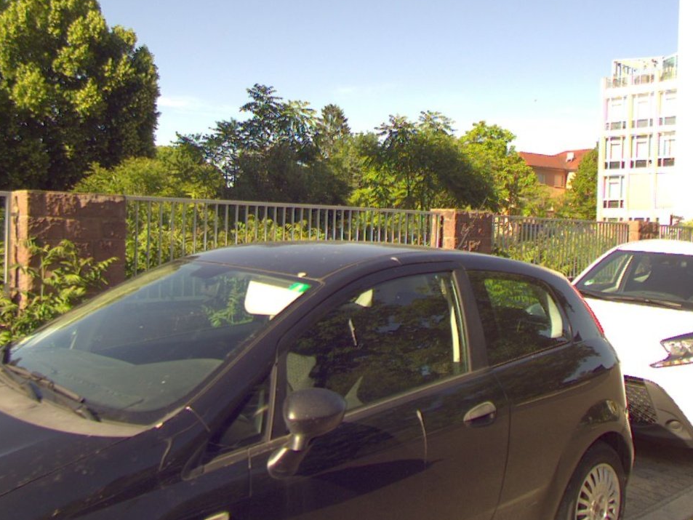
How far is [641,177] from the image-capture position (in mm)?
69318

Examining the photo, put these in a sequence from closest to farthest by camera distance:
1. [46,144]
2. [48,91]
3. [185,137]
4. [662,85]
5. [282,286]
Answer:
[282,286] → [185,137] → [48,91] → [46,144] → [662,85]

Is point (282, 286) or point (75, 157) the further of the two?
point (75, 157)

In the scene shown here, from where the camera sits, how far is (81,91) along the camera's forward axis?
152 ft

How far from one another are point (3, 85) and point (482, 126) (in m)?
47.9

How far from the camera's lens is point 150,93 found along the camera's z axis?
164 ft

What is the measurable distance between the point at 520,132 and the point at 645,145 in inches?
490

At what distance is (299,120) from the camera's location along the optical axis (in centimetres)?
2628

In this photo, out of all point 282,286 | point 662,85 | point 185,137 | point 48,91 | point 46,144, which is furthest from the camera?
point 662,85

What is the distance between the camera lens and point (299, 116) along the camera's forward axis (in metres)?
26.5

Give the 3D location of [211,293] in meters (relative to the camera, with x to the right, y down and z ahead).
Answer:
(-0.49, 0.11, 2.56)

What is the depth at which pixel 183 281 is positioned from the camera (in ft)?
9.45

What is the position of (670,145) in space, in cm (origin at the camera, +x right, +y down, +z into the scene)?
(2882, -999, 6791)

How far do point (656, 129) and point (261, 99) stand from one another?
2111 inches

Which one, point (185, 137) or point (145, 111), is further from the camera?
point (145, 111)

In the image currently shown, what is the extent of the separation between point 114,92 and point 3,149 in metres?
8.44

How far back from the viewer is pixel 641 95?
69.4 metres

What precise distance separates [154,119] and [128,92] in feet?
12.7

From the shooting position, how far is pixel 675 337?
5.36m

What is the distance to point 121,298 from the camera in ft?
10.2

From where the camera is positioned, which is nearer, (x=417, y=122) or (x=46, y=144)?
(x=417, y=122)

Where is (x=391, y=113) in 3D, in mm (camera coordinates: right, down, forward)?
(1497, -4850, 24985)

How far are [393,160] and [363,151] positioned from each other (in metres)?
2.48
